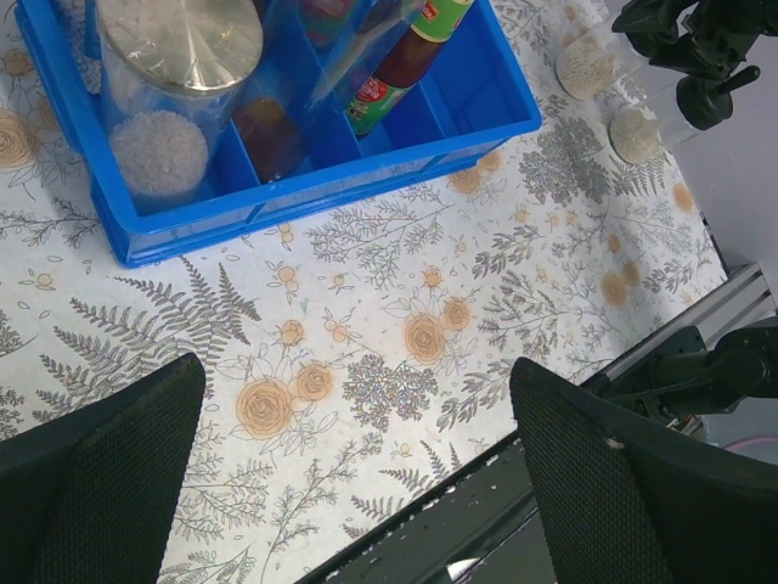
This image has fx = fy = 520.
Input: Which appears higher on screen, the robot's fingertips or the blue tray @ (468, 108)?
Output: the blue tray @ (468, 108)
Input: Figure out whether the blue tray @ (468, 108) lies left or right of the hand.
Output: right
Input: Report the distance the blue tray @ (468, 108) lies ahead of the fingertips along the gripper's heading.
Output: 36.5 centimetres
